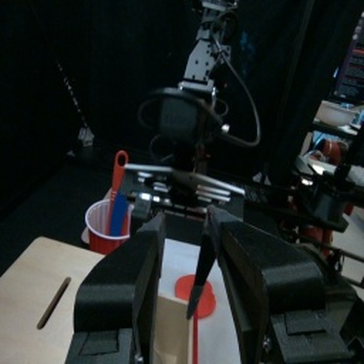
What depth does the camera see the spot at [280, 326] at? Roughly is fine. 7 cm, roughly.
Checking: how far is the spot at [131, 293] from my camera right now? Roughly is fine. Close to 7 cm.
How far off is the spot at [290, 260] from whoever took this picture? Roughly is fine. I'd estimate 8 cm.
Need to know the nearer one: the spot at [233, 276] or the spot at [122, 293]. The spot at [122, 293] is closer to the camera.
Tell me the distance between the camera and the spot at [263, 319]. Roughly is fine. The depth is 8 cm.
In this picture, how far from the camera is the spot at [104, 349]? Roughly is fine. Roughly 7 cm.
